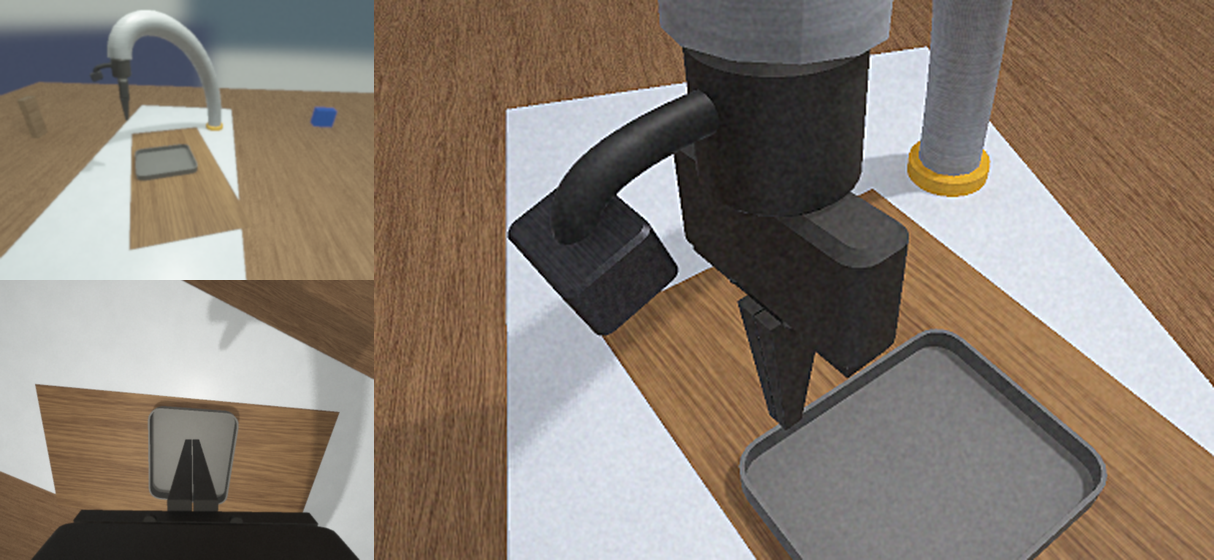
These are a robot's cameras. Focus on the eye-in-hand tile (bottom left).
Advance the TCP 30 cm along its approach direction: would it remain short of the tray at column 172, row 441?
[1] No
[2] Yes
[1] No
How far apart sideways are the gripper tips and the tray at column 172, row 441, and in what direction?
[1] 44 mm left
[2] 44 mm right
[1] 44 mm left
